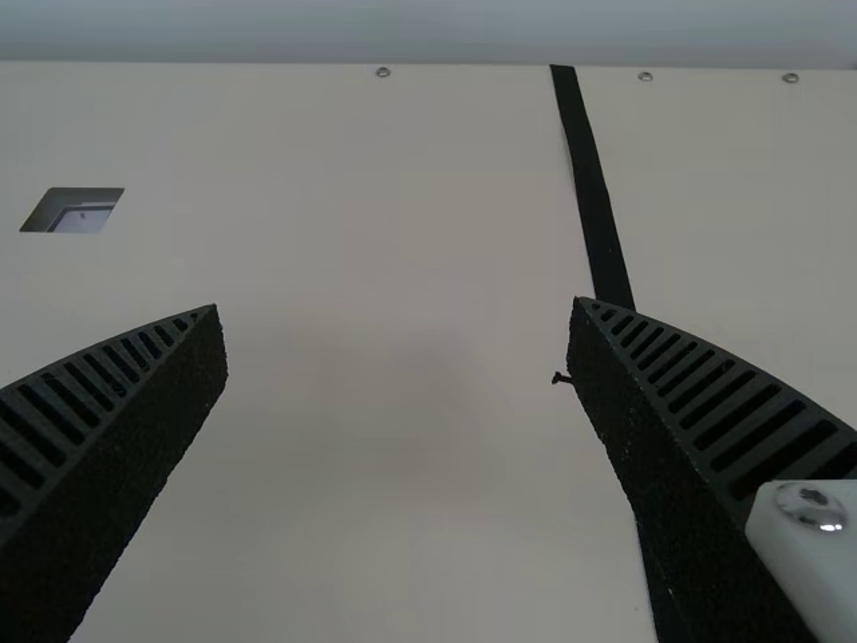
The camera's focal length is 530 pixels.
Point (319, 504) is 0 millimetres above the table.
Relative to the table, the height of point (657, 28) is 19 millimetres.
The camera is 269 millimetres above the table.
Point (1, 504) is 202 millimetres above the table.
